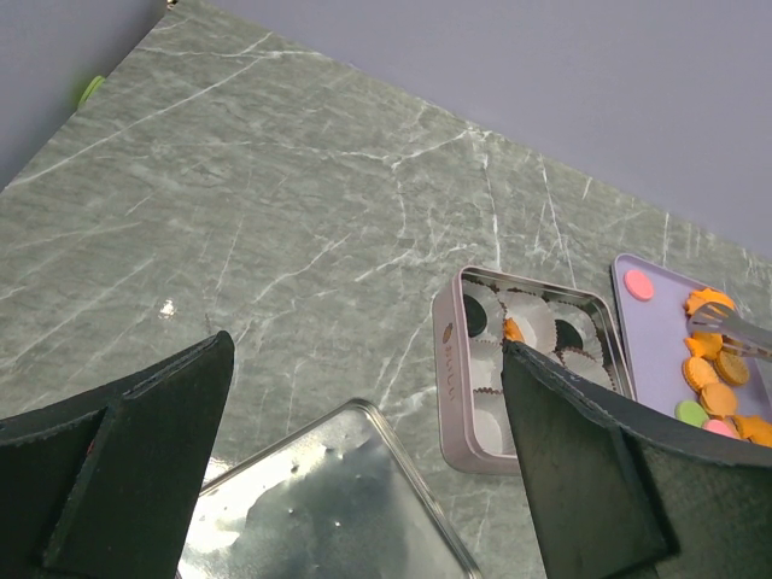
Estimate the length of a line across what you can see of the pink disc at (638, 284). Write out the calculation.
Real size ≈ 4.5 cm
Opposite edges: (626, 272), (651, 297)
Size in the image = sqrt((651 - 626)^2 + (297 - 272)^2) = 35 px
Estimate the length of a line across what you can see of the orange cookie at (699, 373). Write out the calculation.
Real size ≈ 3.6 cm
Opposite edges: (691, 357), (705, 385)
Size in the image = sqrt((705 - 691)^2 + (385 - 357)^2) = 31 px
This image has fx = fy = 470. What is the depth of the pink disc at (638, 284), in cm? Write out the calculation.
Depth = focal length * real size / size in the image = 470 * 4.5 / 35 = 60.4 cm
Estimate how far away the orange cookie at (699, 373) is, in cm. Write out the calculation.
Depth = focal length * real size / size in the image = 470 * 3.6 / 31 = 54.6 cm
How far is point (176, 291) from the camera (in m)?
0.401
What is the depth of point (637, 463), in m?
0.070
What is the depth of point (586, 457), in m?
0.088
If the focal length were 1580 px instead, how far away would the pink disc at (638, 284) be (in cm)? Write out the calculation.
Depth = focal length * real size / size in the image = 1580 * 4.5 / 35 = 203.1 cm
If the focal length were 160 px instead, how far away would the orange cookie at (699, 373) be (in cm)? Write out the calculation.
Depth = focal length * real size / size in the image = 160 * 3.6 / 31 = 18.6 cm
